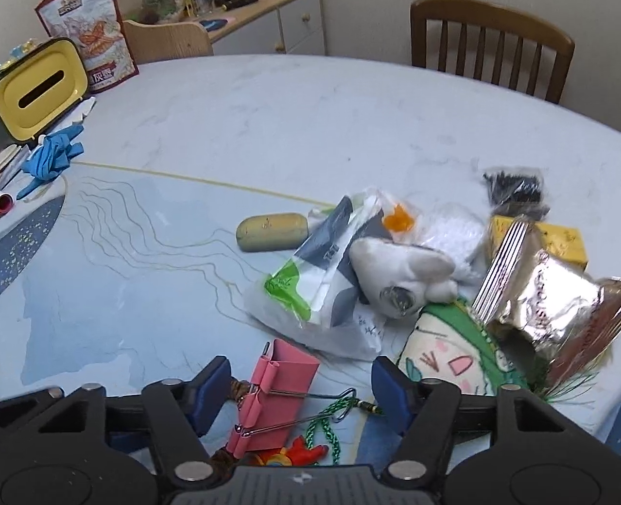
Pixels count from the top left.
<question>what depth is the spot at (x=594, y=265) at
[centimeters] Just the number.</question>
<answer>22.4</answer>
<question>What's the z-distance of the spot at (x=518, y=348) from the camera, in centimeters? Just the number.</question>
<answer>16.9</answer>
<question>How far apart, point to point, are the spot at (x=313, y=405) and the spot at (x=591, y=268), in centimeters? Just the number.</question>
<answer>23.4</answer>
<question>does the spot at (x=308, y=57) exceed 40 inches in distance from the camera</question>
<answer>no</answer>
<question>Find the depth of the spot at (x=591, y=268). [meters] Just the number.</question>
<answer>0.223</answer>
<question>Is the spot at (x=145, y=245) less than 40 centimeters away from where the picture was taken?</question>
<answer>yes</answer>
